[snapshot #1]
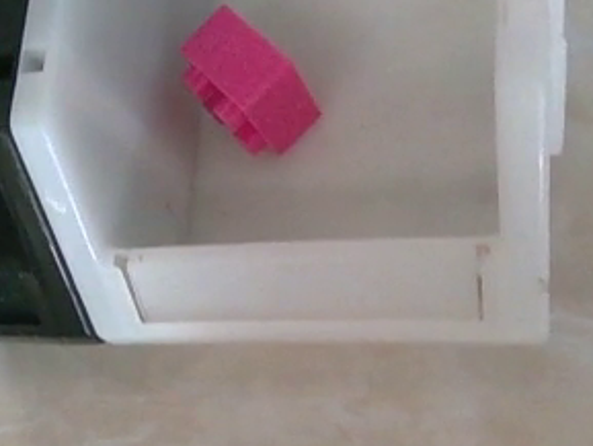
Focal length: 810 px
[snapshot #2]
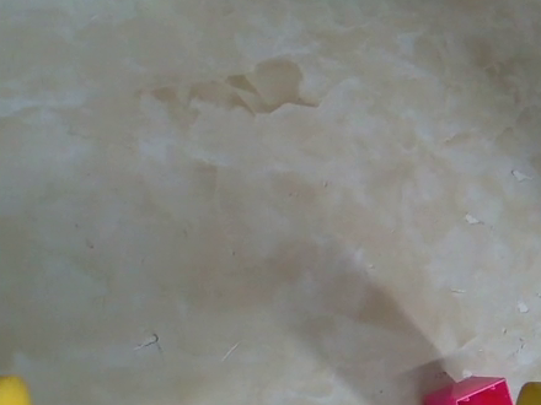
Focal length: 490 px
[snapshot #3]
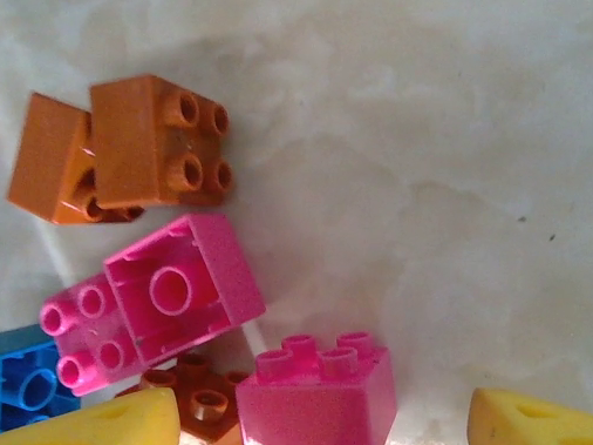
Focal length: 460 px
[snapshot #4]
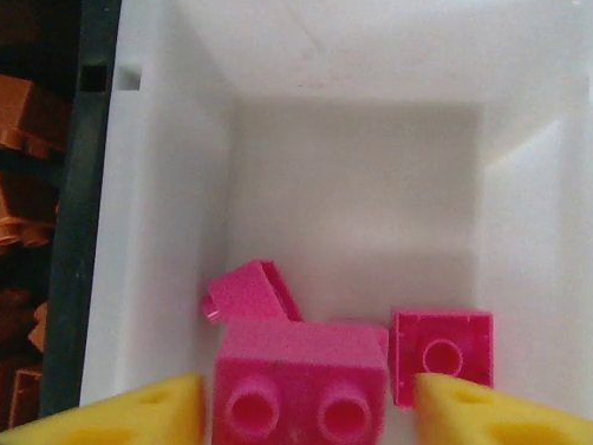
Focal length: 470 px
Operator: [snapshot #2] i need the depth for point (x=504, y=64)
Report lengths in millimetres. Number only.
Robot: 309
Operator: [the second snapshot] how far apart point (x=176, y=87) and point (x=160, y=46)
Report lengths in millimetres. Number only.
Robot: 20
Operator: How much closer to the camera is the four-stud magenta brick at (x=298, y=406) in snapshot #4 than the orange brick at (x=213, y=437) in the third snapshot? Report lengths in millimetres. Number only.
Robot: 32
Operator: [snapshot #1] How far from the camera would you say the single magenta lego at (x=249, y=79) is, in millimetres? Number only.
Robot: 234
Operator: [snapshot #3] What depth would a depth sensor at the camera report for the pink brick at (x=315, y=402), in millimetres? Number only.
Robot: 99
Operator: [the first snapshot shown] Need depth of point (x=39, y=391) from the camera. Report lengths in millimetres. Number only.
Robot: 260
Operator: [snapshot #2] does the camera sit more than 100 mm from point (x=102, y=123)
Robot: Yes
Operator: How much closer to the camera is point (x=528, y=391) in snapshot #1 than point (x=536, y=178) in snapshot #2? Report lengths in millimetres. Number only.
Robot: 78
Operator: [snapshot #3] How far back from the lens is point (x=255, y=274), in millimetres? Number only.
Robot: 139
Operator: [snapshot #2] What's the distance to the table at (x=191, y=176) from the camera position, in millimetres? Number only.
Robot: 203
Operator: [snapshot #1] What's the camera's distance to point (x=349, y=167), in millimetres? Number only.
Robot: 249
